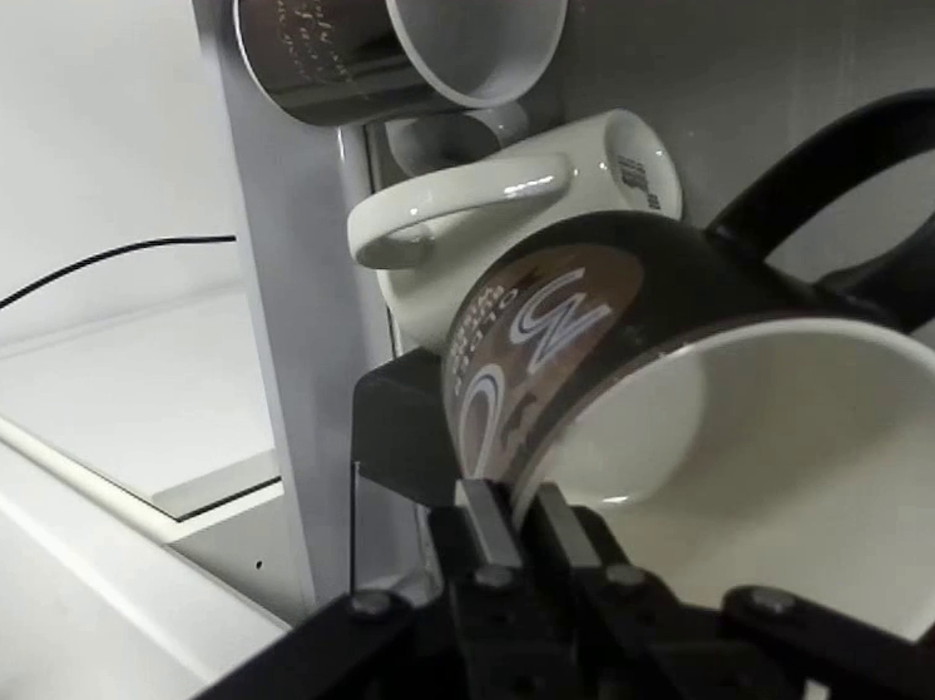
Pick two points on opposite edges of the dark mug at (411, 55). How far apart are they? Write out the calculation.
Actual size ≈ 12.2 cm
Edges: (243, 55), (552, 55)
Size in the image = 552 - 243 = 309 px
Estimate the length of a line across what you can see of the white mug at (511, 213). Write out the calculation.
Actual size ≈ 11.1 cm
Edges: (381, 285), (656, 134)
Size in the image = √((656 - 381)² + (285 - 134)²) = 314 px
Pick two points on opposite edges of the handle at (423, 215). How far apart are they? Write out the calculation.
Actual size ≈ 7.3 cm
Edges: (351, 252), (545, 155)
Size in the image = √((545 - 351)² + (252 - 155)²) = 217 px
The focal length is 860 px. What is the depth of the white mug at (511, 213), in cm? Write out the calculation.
Depth = focal length · actual size / size in the image = 860 · 11.1 / 314 = 30.4 cm
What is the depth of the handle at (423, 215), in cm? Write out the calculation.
Depth = focal length · actual size / size in the image = 860 · 7.3 / 217 = 28.9 cm
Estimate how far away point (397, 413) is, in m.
0.355
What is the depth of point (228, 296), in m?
1.047
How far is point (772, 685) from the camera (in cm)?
9.5
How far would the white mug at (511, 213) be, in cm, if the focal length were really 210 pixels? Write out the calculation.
Depth = focal length · actual size / size in the image = 210 · 11.1 / 314 = 7.4 cm
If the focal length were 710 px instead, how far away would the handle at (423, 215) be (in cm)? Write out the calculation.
Depth = focal length · actual size / size in the image = 710 · 7.3 / 217 = 23.9 cm
